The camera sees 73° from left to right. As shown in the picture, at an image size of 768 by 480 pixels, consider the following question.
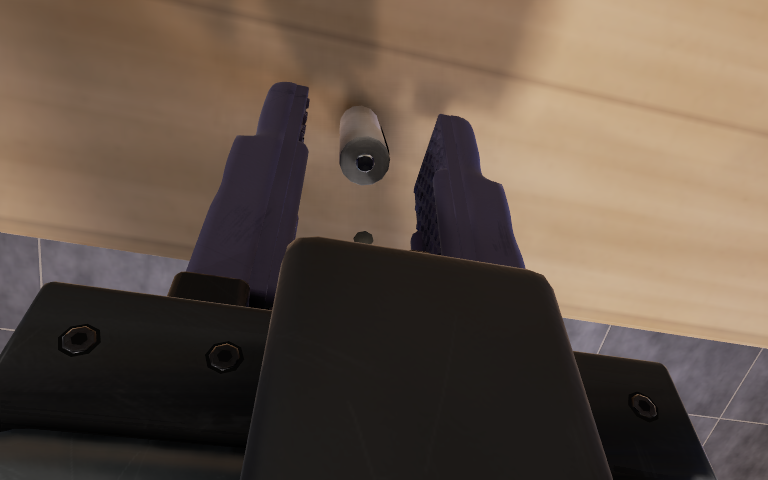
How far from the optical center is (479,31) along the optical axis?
0.589ft

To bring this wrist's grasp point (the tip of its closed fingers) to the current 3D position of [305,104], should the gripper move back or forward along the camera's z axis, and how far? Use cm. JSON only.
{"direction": "back", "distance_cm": 1.9}

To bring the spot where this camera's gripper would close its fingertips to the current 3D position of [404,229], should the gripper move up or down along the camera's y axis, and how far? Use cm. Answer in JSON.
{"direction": "down", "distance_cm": 2.6}

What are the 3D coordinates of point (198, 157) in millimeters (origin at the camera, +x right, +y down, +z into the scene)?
(-68, -30, 190)

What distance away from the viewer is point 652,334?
137.7cm

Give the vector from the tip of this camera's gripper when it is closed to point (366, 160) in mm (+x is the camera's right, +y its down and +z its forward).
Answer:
(1, 8, -12)

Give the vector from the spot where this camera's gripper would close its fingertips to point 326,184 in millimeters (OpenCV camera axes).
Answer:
(-17, 9, 43)

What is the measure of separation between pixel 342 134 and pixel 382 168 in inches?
0.89

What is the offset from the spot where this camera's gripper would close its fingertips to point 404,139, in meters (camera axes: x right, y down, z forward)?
(0.013, -0.008, 0.038)

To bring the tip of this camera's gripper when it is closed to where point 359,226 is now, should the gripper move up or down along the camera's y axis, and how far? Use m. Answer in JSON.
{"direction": "down", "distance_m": 0.025}

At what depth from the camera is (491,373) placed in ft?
0.159

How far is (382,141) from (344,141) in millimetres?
11

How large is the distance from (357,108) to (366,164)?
0.045 metres

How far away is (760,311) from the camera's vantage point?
9.43 inches

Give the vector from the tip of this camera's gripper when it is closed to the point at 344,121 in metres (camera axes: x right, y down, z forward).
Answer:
(-0.008, -0.010, 0.018)

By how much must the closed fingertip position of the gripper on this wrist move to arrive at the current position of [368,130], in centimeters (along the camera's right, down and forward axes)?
(0.1, -0.2, -0.5)

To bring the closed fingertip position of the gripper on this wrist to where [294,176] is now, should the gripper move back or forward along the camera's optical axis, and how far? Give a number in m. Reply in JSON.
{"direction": "back", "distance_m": 0.041}

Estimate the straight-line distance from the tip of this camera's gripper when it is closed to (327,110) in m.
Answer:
0.039

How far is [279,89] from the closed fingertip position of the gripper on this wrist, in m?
0.030

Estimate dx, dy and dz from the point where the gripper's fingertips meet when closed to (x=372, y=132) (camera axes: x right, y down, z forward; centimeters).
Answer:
(0.2, -0.1, -0.5)
